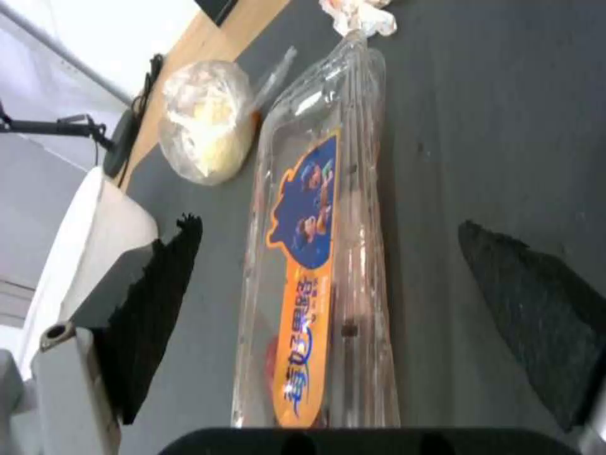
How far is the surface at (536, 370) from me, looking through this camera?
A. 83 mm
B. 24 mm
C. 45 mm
A

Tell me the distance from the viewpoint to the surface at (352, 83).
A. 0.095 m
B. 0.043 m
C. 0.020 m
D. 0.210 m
D

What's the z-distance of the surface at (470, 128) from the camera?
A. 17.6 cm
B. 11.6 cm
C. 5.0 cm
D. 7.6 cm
A

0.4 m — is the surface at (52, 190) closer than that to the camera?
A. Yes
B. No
B

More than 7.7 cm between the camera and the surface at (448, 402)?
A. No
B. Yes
B

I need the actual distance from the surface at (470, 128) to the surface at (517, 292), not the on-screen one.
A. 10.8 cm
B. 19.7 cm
A

